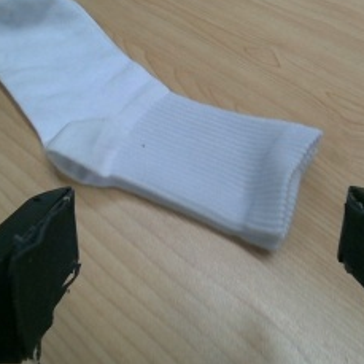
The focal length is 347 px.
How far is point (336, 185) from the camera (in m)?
0.198
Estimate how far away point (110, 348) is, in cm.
16.1
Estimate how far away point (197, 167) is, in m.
0.196
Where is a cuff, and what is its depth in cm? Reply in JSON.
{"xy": [272, 187], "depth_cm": 17.1}
